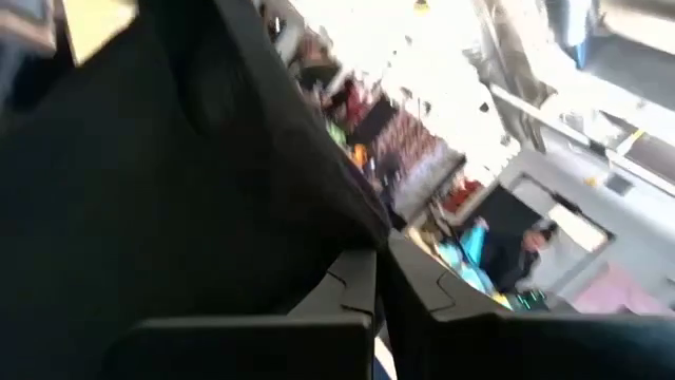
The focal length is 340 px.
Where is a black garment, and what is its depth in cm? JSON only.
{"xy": [507, 262], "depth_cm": 340.5}
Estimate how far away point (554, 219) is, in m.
3.473
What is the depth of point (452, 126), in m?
4.017
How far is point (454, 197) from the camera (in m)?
3.928
